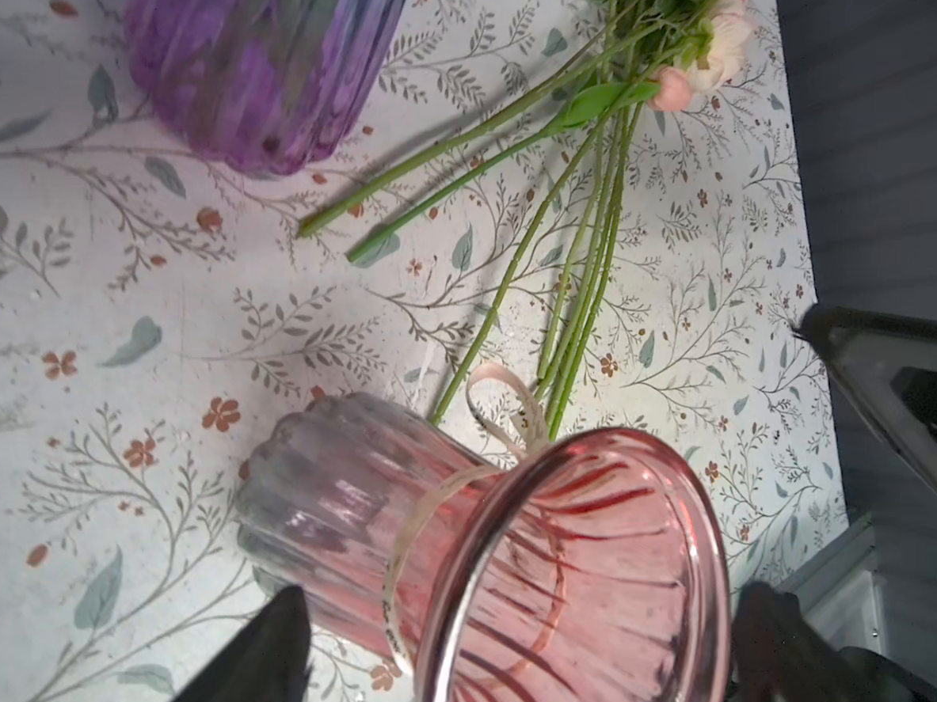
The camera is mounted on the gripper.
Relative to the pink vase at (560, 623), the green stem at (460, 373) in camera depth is farther.
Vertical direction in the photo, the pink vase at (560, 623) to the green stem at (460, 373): up.
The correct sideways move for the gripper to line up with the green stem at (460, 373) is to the left.
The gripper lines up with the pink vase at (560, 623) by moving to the right.
